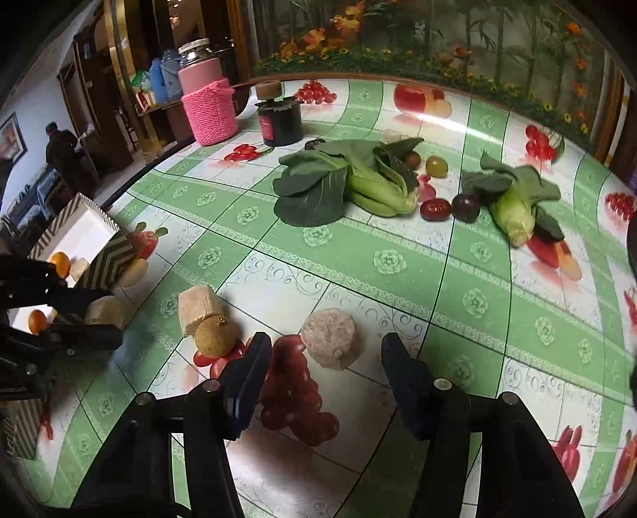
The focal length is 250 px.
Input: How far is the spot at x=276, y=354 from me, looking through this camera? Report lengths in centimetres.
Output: 13.2cm
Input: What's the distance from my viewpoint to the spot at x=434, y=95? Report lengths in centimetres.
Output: 25.8cm
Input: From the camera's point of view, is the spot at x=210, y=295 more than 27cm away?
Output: No
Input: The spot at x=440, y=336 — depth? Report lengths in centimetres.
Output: 13.2cm
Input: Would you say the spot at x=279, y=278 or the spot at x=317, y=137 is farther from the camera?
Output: The spot at x=317, y=137
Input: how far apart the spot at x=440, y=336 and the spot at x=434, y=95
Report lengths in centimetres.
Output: 33.5cm
